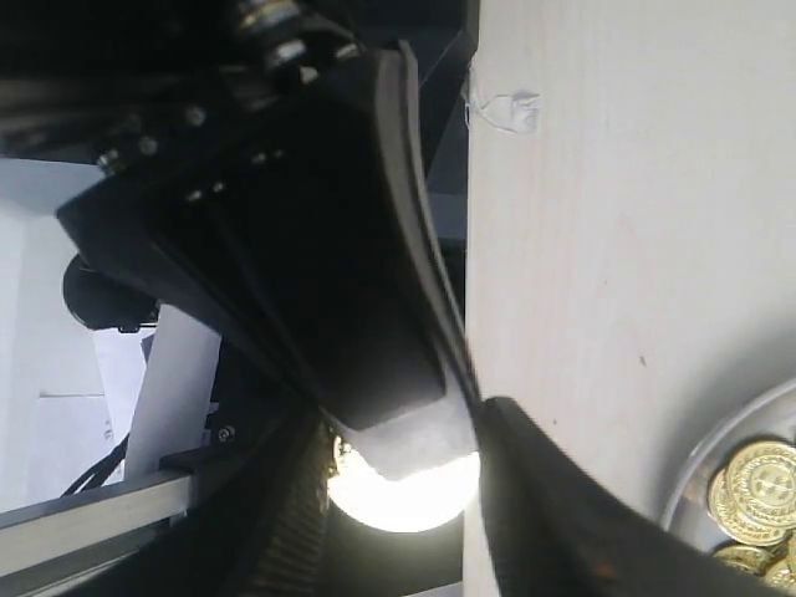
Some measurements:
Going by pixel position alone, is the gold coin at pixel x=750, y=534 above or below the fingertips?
Below
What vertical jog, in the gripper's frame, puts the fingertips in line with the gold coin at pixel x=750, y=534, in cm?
11.2 centimeters down
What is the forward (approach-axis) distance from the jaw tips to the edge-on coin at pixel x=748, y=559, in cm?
About 9.2 centimeters
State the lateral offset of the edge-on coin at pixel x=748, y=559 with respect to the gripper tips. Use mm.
142 millimeters right
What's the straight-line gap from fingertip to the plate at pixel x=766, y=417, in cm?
About 20.0 centimeters
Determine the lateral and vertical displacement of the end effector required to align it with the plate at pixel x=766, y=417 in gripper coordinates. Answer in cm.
15.0 centimeters right, then 6.9 centimeters down
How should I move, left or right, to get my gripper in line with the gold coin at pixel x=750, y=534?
Right
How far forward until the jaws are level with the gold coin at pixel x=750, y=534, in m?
About 0.095 meters
